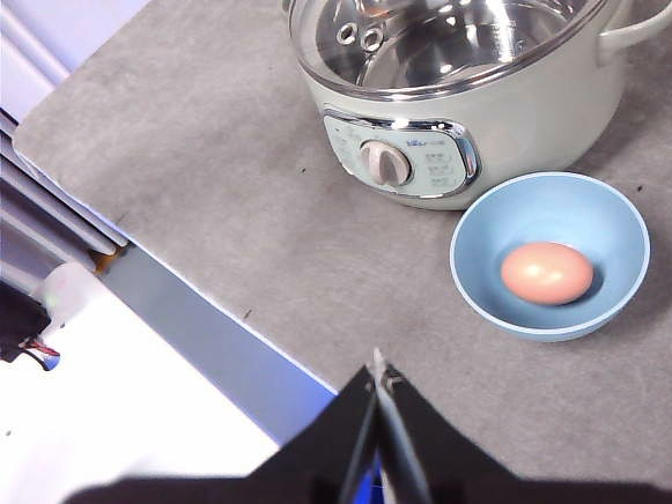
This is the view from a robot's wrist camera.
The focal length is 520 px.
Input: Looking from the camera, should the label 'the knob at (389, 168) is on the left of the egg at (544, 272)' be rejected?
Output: no
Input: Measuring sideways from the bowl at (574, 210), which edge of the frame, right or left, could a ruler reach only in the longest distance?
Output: left
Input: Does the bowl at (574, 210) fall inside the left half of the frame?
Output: no
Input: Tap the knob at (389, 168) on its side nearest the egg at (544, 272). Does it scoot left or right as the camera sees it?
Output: left
